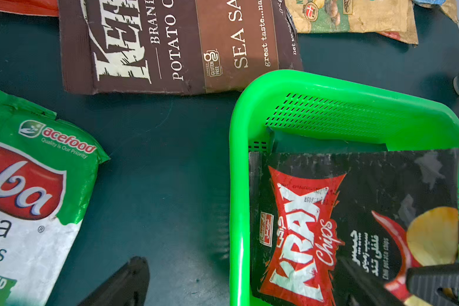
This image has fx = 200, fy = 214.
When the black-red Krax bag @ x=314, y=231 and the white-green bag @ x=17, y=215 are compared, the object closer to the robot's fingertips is the black-red Krax bag.
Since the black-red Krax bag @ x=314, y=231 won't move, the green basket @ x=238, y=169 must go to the right in the image to meet it.
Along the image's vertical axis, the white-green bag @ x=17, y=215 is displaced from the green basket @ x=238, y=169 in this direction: down.
